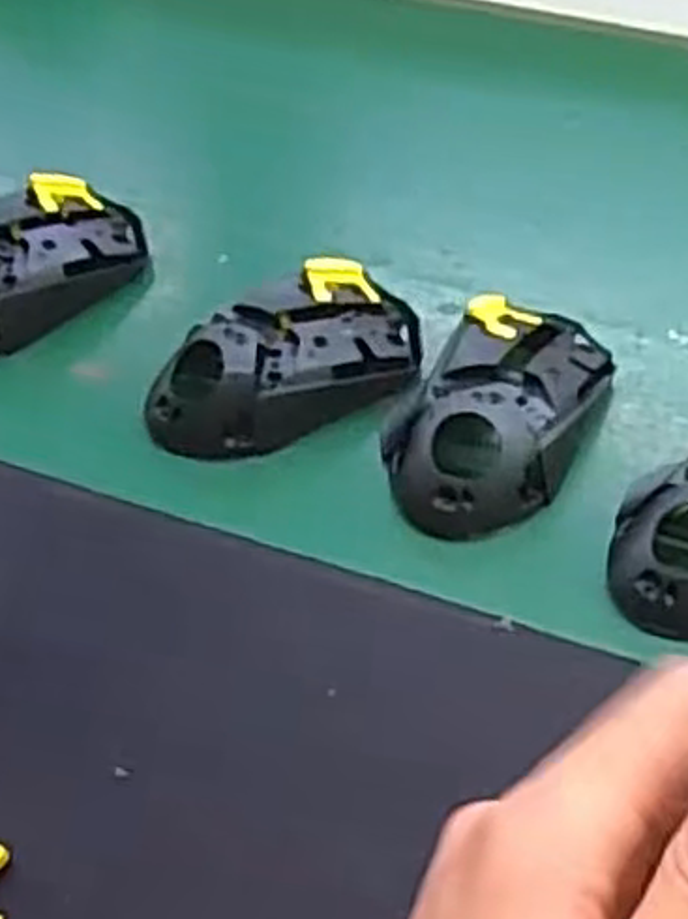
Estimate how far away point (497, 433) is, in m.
0.48
